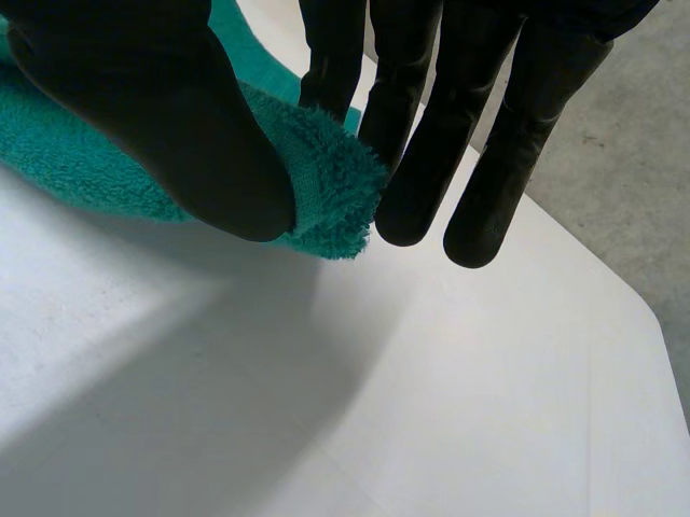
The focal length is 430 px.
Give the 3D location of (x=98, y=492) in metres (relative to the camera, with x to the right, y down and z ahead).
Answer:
(-0.078, 0.077, 0.136)

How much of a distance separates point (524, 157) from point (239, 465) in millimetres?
150

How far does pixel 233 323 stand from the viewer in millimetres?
203

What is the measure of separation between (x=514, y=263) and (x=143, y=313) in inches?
14.09

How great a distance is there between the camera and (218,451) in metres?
0.164

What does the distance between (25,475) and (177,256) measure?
0.106 m

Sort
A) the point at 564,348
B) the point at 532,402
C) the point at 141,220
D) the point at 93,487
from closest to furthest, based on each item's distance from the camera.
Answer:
the point at 93,487 < the point at 141,220 < the point at 532,402 < the point at 564,348

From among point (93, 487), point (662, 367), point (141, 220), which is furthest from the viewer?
point (662, 367)

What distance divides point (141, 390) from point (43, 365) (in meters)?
0.034

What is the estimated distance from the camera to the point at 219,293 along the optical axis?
210 millimetres

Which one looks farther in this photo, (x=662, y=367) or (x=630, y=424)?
(x=662, y=367)

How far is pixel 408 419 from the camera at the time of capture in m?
0.225

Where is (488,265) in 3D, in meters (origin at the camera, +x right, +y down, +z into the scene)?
(0.136, 0.010, 0.391)

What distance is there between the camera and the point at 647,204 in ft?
1.836

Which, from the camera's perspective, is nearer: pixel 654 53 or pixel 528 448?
pixel 528 448

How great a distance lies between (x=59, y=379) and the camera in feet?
0.491

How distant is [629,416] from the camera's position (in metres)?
0.362

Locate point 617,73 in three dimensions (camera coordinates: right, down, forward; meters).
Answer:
(0.342, -0.225, 0.521)

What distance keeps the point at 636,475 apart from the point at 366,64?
0.562 m

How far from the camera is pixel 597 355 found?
1.307 ft

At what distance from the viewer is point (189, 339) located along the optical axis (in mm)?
186

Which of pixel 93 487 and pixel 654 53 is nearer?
pixel 93 487

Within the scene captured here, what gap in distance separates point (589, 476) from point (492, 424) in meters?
0.089
